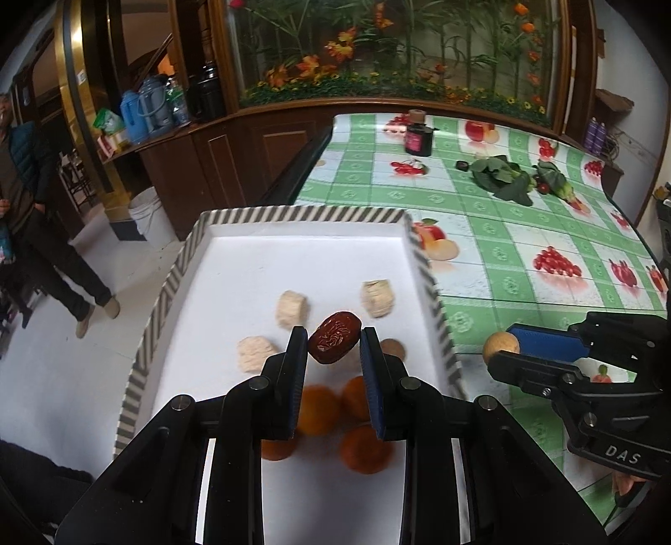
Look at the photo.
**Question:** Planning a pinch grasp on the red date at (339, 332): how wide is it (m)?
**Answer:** 0.018 m

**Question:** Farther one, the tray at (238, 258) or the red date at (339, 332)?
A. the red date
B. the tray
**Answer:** B

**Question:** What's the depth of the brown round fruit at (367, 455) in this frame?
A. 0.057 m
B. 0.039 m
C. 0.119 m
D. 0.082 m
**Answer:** C

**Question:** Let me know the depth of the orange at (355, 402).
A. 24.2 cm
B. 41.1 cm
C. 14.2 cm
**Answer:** C

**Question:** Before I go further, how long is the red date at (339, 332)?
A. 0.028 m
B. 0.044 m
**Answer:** A

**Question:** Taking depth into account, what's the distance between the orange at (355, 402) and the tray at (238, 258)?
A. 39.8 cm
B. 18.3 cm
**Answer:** B

